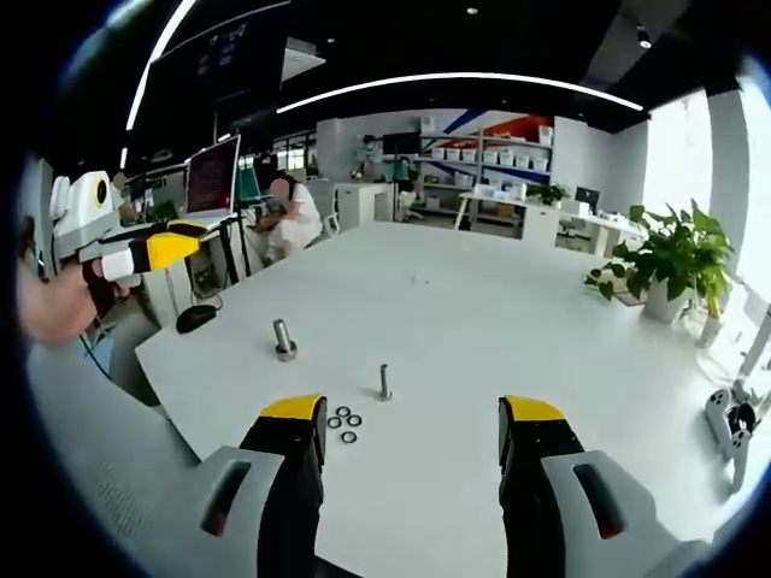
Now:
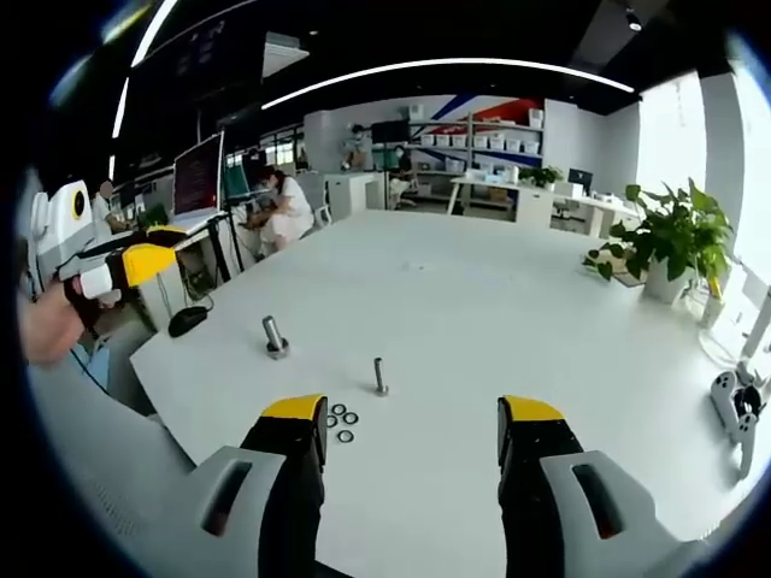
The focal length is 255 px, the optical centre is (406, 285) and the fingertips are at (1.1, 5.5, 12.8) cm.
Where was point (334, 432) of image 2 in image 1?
[337, 433]
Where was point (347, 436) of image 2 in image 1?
[351, 437]
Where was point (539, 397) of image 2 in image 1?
[540, 398]
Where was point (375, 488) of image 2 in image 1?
[376, 488]
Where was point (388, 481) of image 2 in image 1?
[389, 482]
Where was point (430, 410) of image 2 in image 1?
[432, 416]
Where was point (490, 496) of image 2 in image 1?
[491, 497]
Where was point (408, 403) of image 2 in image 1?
[412, 409]
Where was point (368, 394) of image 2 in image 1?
[371, 398]
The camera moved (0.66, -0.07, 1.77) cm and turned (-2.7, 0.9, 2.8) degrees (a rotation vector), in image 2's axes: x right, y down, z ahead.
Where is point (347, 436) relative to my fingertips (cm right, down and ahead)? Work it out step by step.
Match in image 1: (351, 437)
Lens distortion: too large to triangulate
Depth by eye ≈ 25.0 cm
Right of the camera ≈ -6.7 cm
Down from the camera ≈ 17.4 cm
Offset = (right, down, depth) − fingertips = (-6.7, 17.4, 25.0) − (1.1, 5.5, 12.8) = (-7.8, 11.9, 12.2) cm
Would the fingertips close on that exact spot? no
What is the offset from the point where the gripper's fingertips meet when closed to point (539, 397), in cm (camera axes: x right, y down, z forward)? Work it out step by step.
Match in image 1: (540, 398)
Lens distortion: too large to triangulate
Depth by eye ≈ 28.4 cm
Right of the camera ≈ 17.8 cm
Down from the camera ≈ 15.0 cm
Offset = (right, down, depth) − fingertips = (17.8, 15.0, 28.4) − (1.1, 5.5, 12.8) = (16.7, 9.5, 15.6) cm
Would the fingertips close on that exact spot? no
